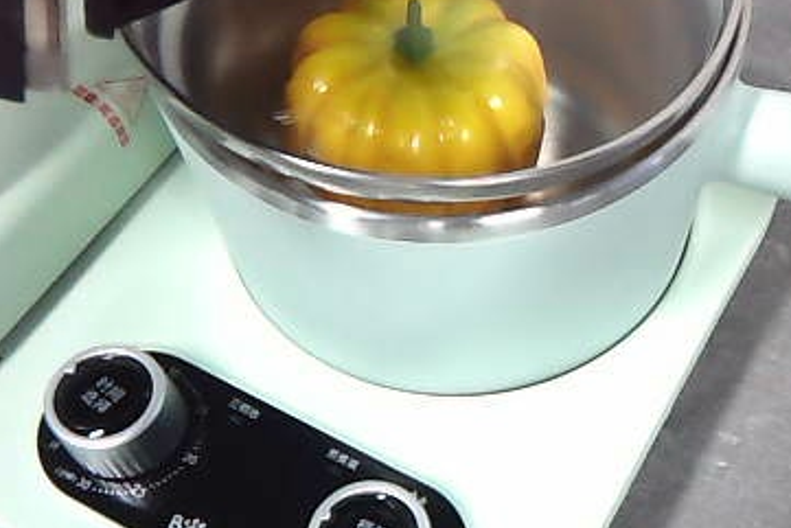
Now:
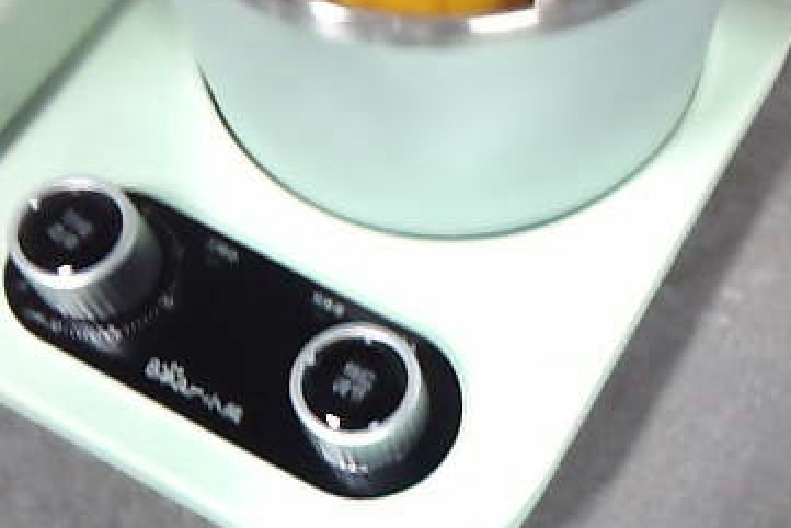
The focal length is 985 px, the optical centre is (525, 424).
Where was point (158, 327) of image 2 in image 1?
[182, 484]
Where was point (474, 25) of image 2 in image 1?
[482, 220]
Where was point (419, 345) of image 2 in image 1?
[429, 499]
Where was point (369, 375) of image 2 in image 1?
out of view
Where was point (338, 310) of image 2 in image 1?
[353, 465]
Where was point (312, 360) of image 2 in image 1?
[328, 516]
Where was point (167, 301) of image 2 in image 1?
[191, 459]
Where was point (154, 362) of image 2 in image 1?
[177, 518]
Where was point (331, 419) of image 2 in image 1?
out of view
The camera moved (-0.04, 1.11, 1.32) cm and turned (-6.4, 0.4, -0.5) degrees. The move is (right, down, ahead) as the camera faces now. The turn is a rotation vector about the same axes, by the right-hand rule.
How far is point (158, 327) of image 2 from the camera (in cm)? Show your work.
Match in image 1: (182, 484)
Lens distortion: small
Corrected for the turn = (182, 484) rotated by (6.4, -0.4, 0.5) degrees = (174, 371)
Disparity in y = 371 - 327 = 44 px
Pixels from centre = 371 - 424 = -53 px
Depth = (focal length × move down - pixels from centre × move ahead) / disparity = (985 × 1.11 - (-53) × 1.32) / 44 = (1093.35 - (-69.96)) / 44 = 1163.31 / 44 = 26.4 cm
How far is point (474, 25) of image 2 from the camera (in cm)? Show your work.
Match in image 1: (482, 220)
Lens distortion: small
Corrected for the turn = (482, 220) rotated by (6.4, -0.4, 0.5) degrees = (476, 102)
Disparity in y = 102 - 25 = 77 px
Pixels from centre = 102 - 424 = -322 px
Depth = (focal length × move down - pixels from centre × move ahead) / disparity = (985 × 1.11 - (-322) × 1.32) / 77 = (1093.35 - (-425.04)) / 77 = 1518.39 / 77 = 19.7 cm
